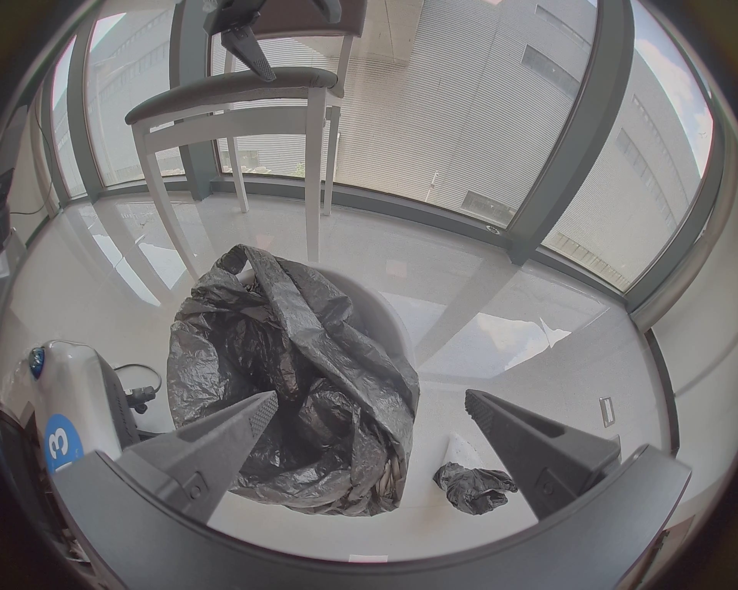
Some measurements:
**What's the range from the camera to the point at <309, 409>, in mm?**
173

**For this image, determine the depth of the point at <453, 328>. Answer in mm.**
497

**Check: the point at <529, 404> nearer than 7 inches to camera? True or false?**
false

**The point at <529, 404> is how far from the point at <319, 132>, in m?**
0.730

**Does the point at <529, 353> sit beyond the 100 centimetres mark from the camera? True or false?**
false

